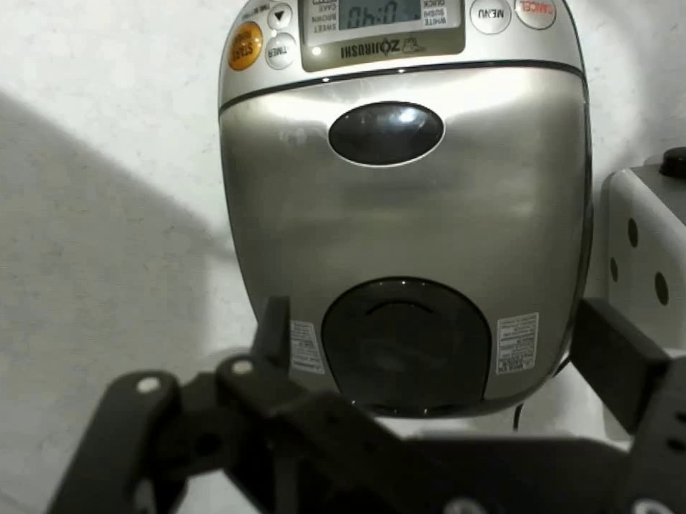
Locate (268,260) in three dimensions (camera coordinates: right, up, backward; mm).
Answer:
(-46, -2, -321)

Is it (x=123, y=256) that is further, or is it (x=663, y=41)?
(x=123, y=256)

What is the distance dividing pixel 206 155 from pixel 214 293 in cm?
17.0

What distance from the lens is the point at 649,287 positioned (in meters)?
0.392

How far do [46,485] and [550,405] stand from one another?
61.1 centimetres

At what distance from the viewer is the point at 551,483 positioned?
3.34 inches

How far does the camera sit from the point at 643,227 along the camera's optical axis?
38.8 cm

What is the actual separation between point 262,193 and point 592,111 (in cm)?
30.5

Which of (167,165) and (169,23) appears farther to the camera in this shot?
(167,165)

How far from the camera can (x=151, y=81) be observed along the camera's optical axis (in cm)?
47.9

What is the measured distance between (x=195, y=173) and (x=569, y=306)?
1.197 ft

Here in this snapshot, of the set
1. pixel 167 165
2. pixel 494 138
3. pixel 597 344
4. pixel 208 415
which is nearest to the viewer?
pixel 208 415

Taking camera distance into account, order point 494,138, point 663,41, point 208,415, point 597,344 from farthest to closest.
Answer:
point 663,41
point 494,138
point 597,344
point 208,415

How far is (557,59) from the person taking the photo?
26.8cm

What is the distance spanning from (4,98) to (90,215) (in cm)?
13.7

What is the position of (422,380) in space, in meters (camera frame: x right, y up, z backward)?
(0.051, -0.080, -0.340)

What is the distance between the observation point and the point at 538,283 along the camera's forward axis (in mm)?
310

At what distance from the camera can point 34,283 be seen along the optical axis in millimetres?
628

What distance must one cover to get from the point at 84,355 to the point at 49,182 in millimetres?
245

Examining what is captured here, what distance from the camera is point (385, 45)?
270 millimetres

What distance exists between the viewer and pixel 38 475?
633 mm

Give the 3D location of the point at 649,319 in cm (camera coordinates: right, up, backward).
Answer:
(22.8, -4.7, -39.5)

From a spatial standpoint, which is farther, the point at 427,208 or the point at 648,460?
the point at 427,208
